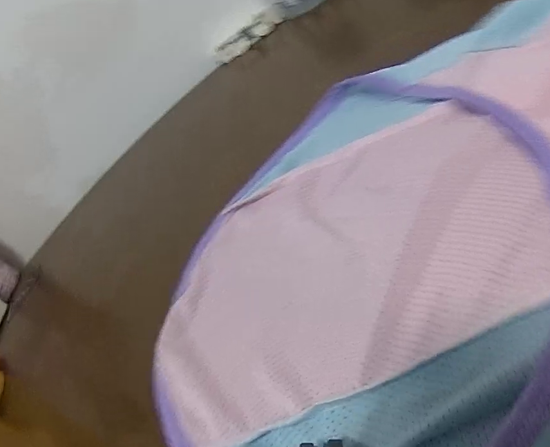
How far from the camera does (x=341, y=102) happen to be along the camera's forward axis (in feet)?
1.084

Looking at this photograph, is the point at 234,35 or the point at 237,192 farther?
the point at 234,35

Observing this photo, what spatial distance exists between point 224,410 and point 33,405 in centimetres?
28.9

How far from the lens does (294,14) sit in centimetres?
61.8

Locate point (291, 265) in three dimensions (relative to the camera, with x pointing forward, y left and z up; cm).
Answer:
(23.9, -0.8, -2.1)

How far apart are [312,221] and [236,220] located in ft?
0.235

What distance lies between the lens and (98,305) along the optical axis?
0.407 metres

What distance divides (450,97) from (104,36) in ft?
1.860

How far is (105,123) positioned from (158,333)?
0.503m

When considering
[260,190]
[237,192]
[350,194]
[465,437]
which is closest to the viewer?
[465,437]

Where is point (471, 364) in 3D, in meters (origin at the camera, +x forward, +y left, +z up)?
(0.143, -0.064, -0.045)

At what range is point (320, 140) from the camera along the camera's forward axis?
31.1cm

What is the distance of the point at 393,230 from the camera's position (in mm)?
208

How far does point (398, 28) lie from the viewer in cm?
38.3

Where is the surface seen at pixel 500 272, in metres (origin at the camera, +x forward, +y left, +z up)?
(0.157, -0.080, -0.015)

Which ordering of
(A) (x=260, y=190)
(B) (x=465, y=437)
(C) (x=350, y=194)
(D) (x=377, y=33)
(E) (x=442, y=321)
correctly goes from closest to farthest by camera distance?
(B) (x=465, y=437), (E) (x=442, y=321), (C) (x=350, y=194), (A) (x=260, y=190), (D) (x=377, y=33)

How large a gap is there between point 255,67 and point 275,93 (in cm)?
12.6

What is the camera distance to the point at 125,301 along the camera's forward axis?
370 millimetres

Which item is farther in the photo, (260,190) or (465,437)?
(260,190)

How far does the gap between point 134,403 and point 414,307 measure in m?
0.190

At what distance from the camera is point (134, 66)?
26.57 inches

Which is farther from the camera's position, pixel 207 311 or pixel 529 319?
pixel 207 311

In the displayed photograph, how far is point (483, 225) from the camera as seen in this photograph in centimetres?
17.6
